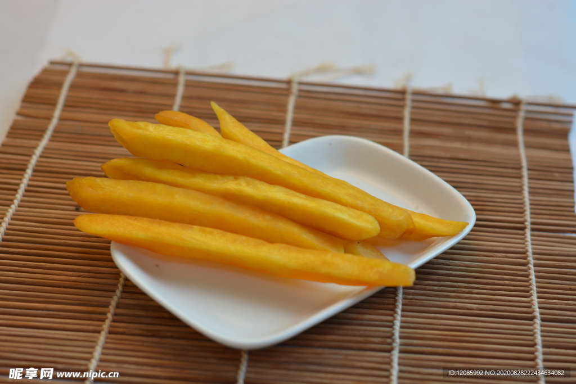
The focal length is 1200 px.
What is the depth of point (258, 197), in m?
0.445
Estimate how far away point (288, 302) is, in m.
0.444
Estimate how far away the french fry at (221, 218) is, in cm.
44.4
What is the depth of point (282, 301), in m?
0.444
